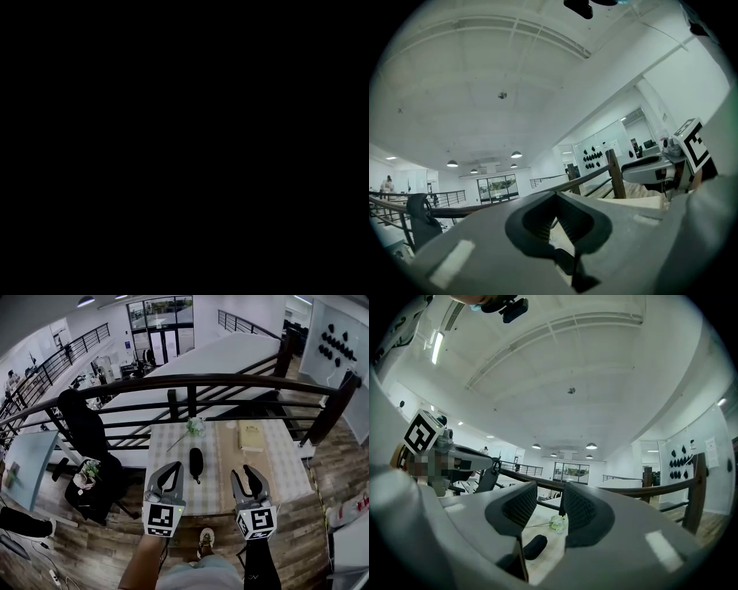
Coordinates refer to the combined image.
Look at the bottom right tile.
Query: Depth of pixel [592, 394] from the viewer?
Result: about 2.56 metres
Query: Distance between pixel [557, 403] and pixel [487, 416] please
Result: about 3.32 metres
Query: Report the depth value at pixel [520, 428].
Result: about 5.12 metres
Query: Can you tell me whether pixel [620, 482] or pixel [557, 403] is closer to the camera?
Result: pixel [620, 482]
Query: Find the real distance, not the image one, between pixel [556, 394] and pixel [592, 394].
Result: about 1.22 metres
